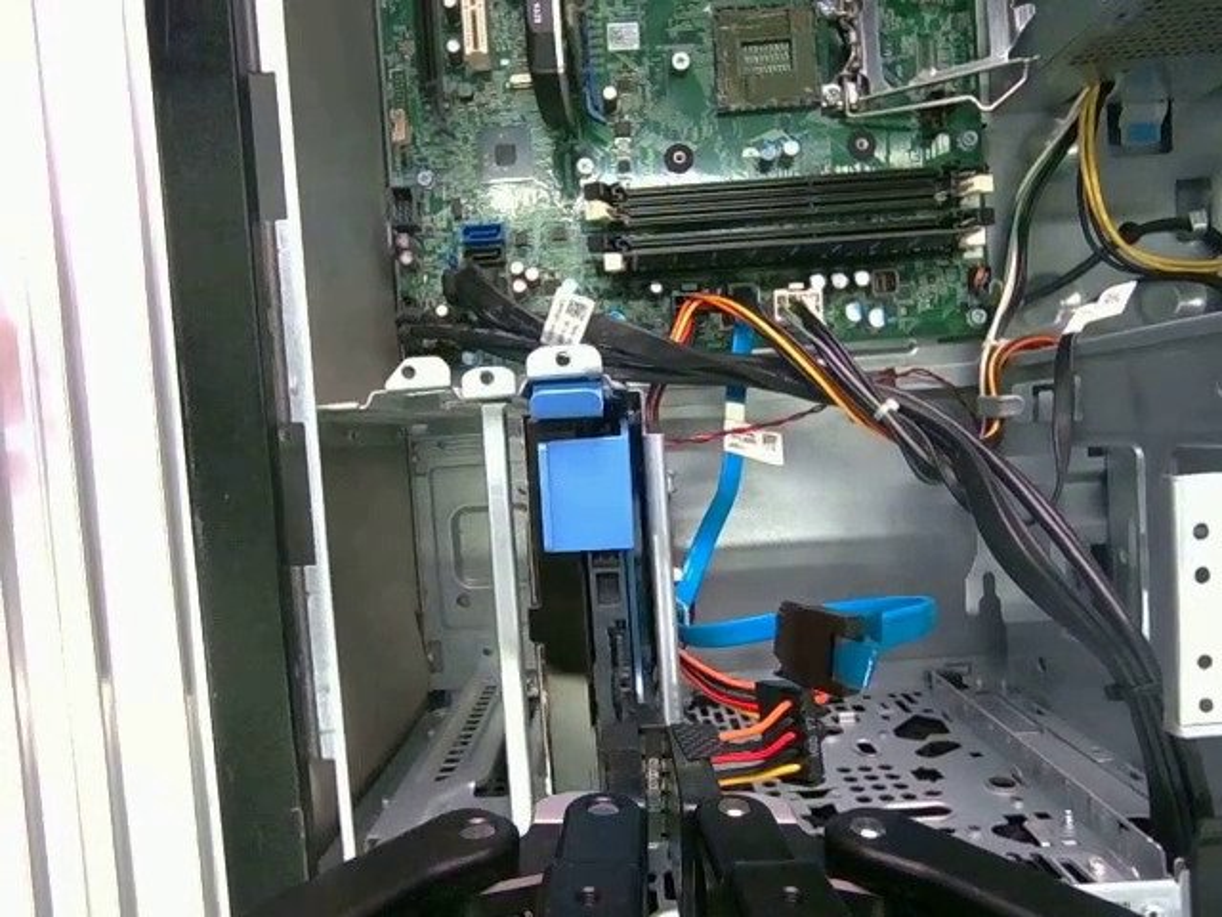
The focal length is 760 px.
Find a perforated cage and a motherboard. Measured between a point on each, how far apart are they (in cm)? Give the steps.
Perforated cage: at (1148, 29), depth ≈ 25.7 cm
Motherboard: at (634, 151), depth ≈ 31.3 cm
Offset across the image ≈ 17.5 cm
Depth offset = 31.3 - 25.7 = 5.6 cm
Distance = √(offset across the image² + depth offset²) = √(17.5² + 5.6²) = 18.4 cm
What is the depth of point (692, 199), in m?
0.306
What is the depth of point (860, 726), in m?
0.293
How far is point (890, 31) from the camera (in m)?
0.307
